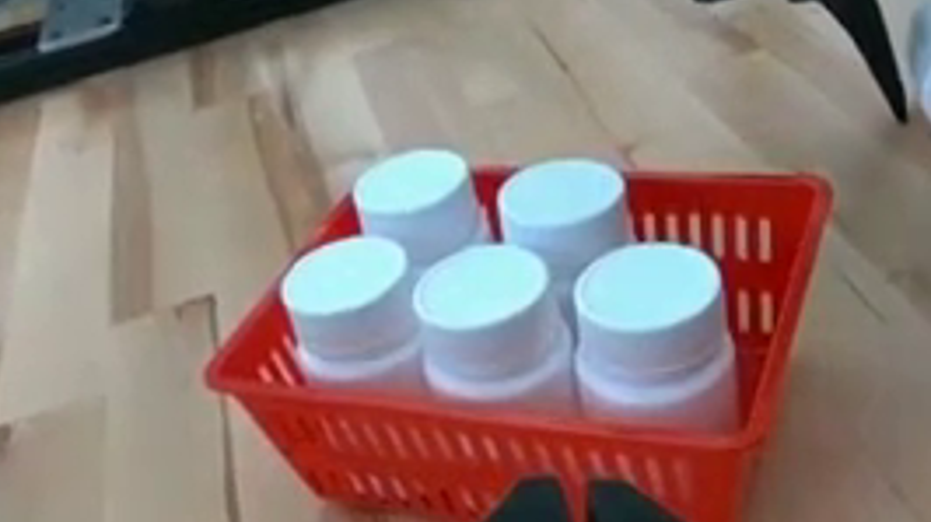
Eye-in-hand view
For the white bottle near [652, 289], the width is 4 centimeters.
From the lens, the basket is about 30 centimeters away.
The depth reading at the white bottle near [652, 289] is 27 centimeters.
